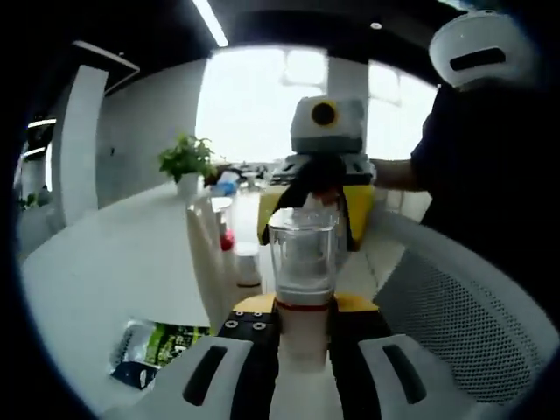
If I'm looking through this camera, how far away is point (171, 158)? Tell me briefly.
Answer: Somewhere near 83.0 centimetres.
Give me the range from the camera to point (375, 230). Tell me briefly.
Answer: Roughly 26.6 centimetres from the viewpoint.
how far behind point (306, 100), depth-wise, is point (262, 73)? Tell me briefly.
Answer: Approximately 171.5 centimetres.
